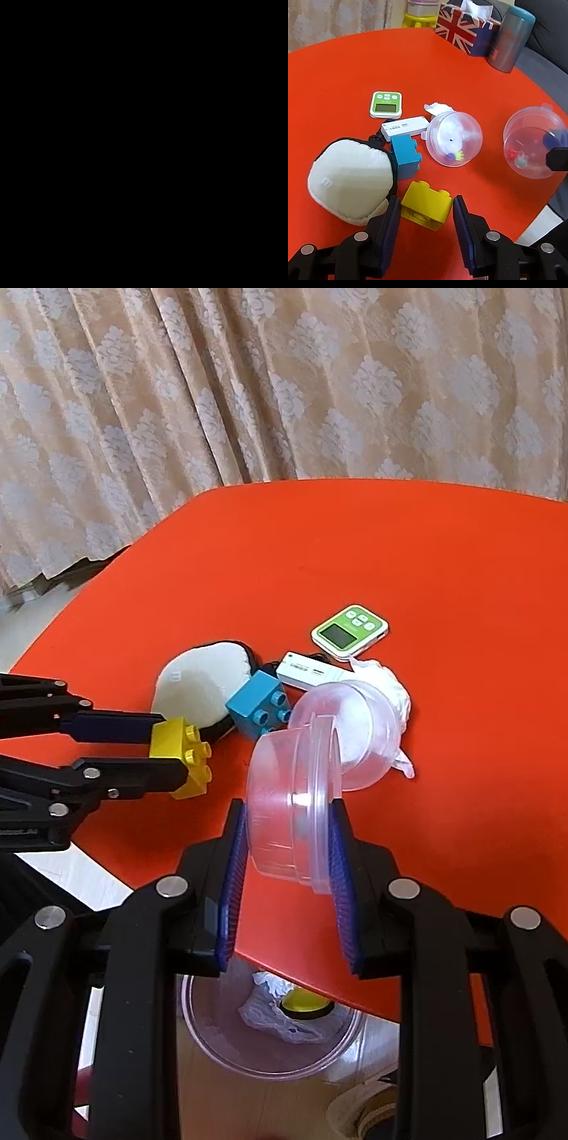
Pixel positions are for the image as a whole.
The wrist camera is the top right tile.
Does the yellow toy brick at pixel (426, 208) measure wider than 0.7 inches across? Write 1 for yes and 0 for no.
1
What's the distance from my viewpoint to the yellow toy brick at pixel (426, 208) in inches? Leave out the unit.
5
quick check: the flag tissue box at pixel (468, 30) or the white eye mask at pixel (351, 178) closer to cam?
white eye mask
